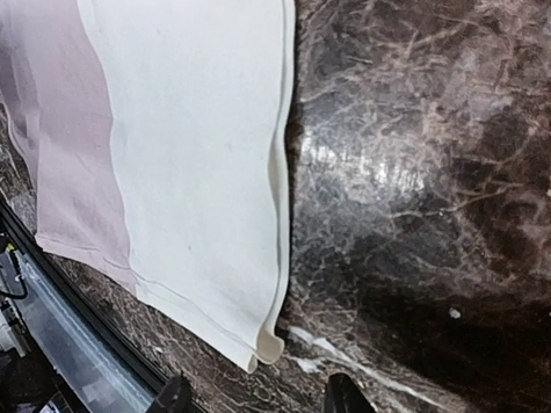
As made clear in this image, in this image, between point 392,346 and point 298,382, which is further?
point 298,382

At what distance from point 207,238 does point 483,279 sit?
8.6 cm

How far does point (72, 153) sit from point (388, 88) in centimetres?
16.1

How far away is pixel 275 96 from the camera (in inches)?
3.54

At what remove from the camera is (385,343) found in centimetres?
10.0

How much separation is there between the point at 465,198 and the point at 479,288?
0.067ft

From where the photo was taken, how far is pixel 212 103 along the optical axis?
0.338 feet

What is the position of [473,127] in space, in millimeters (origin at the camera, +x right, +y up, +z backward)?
(36, 14, -66)

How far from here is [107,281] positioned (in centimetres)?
22.7

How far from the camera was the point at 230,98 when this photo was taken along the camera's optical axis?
0.323 ft

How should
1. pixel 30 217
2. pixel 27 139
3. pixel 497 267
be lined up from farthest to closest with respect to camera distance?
pixel 30 217, pixel 27 139, pixel 497 267

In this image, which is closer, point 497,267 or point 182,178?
point 497,267

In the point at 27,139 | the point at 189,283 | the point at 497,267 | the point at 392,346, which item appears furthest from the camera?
the point at 27,139

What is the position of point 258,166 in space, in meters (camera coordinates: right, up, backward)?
(-0.004, 0.010, -0.102)

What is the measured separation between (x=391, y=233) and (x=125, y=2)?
9.9 centimetres

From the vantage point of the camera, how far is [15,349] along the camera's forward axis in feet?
3.82

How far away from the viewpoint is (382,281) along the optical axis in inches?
3.65

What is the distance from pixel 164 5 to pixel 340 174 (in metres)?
0.07

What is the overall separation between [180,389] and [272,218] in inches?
1.99

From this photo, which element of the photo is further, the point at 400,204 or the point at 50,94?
the point at 50,94

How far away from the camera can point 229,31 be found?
0.296 feet

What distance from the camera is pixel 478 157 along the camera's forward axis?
67 millimetres

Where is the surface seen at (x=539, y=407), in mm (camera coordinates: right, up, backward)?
(66, -49, -74)
